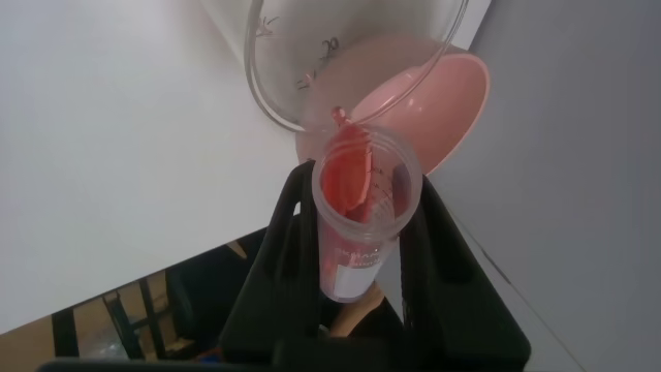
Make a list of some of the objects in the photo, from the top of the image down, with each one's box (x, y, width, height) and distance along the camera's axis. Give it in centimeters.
1. clear measuring beaker: [204, 0, 264, 132], 23.1 cm
2. pink plastic cup: [351, 53, 139, 121], 28.7 cm

